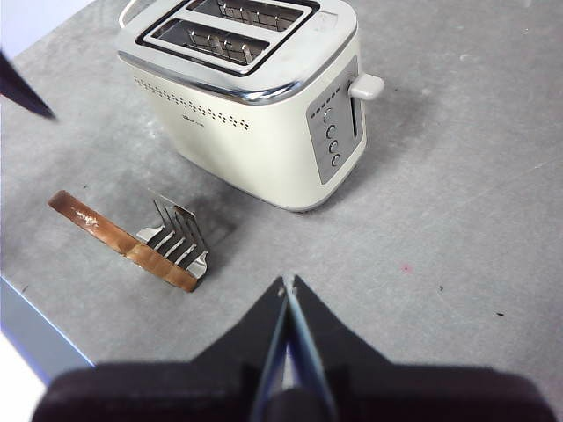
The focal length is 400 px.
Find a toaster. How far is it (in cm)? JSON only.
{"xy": [257, 87], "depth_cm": 32.4}
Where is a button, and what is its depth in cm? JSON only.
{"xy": [329, 113], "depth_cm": 36.6}
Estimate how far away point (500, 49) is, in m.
0.551
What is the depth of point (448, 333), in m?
0.354
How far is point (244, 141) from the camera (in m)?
0.375
